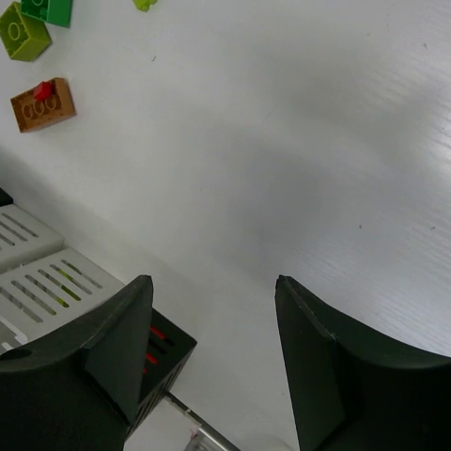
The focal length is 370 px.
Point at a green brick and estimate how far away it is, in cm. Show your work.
Position in the image: (23, 35)
Opposite edges: (7, 52), (34, 19)
Size in pixels = √((34 − 7)² + (52 − 19)²) = 43 px
Real size ≈ 3.6 cm
Depth = focal length × real size / size in pixels = 370 × 3.6 / 43 = 31.0 cm
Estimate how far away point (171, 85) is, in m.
0.272
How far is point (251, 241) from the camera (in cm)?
27.6
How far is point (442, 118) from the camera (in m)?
0.204
